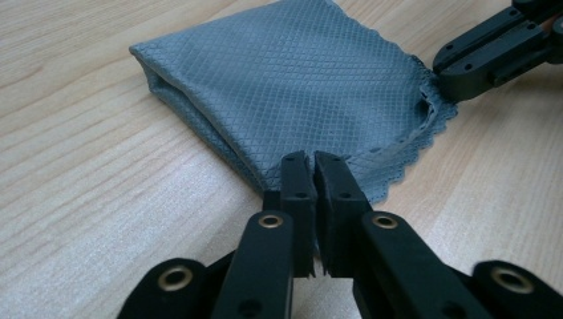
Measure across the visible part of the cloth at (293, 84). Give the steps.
Physical size ≈ 10.8 cm
Opposite edges: (221, 19), (397, 179)
Size in the image = √((397 − 221)² + (179 − 19)²) = 238 px
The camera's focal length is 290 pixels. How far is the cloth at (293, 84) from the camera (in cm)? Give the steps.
Distance = focal length × physical size / size in the image = 290 × 10.8 / 238 = 13.2 cm
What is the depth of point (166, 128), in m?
0.125
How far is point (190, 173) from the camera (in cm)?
11.6
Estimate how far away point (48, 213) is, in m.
0.101
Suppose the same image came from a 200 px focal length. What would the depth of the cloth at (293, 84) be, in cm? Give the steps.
Distance = focal length × physical size / size in the image = 200 × 10.8 / 238 = 9.1 cm
